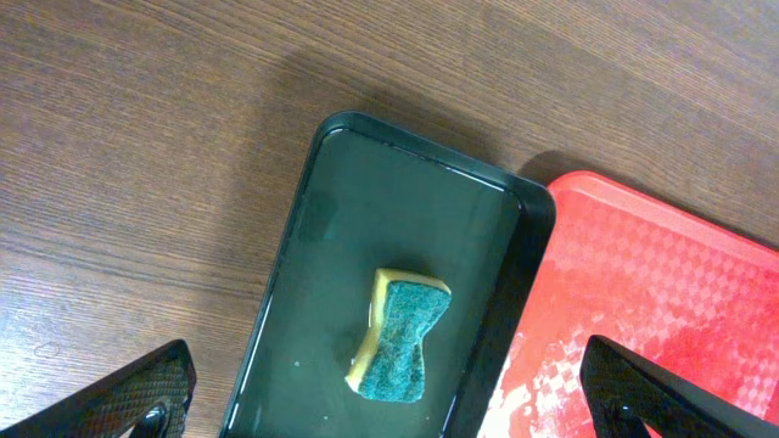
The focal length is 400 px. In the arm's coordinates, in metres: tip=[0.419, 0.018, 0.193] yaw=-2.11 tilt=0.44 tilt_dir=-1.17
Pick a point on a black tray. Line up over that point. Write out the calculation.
Black tray: pixel (329, 208)
Spot straight below the gripper: (315, 237)
Error right in the image ~ 0.010 m
Error up in the image ~ 0.021 m
Image right, in the arm's axes = (cos(yaw), sin(yaw)) = (cos(-2.11), sin(-2.11)) = (-0.513, -0.858)
Image up, in the arm's axes = (-sin(yaw), cos(yaw)) = (0.858, -0.513)
Move = error right * image right + error up * image up = 0.010 * (-0.513, -0.858) + 0.021 * (0.858, -0.513) = (0.013, -0.019) m
New position = tip + move = (0.419, 0.018) + (0.013, -0.019) = (0.432, -0.001) m
Distance to move = sqrt(0.013**2 + (-0.019)**2) = 0.023 m
Already lined up (within 0.02 m)? 0.023 >= 0.02, so no
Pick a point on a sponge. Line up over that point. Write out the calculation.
Sponge: pixel (396, 341)
Spot straight below the gripper: (315, 237)
Error right in the image ~ 0.055 m
Error up in the image ~ -0.074 m
Image right, in the arm's axes = (cos(yaw), sin(yaw)) = (cos(-2.11), sin(-2.11)) = (-0.513, -0.858)
Image up, in the arm's axes = (-sin(yaw), cos(yaw)) = (0.858, -0.513)
Move = error right * image right + error up * image up = 0.055 * (-0.513, -0.858) + (-0.074) * (0.858, -0.513) = (-0.092, -0.009) m
New position = tip + move = (0.419, 0.018) + (-0.092, -0.009) = (0.327, 0.009) m
Distance to move = sqrt((-0.092)**2 + (-0.009)**2) = 0.092 m
Already lined up (within 0.02 m)? 0.092 >= 0.02, so no
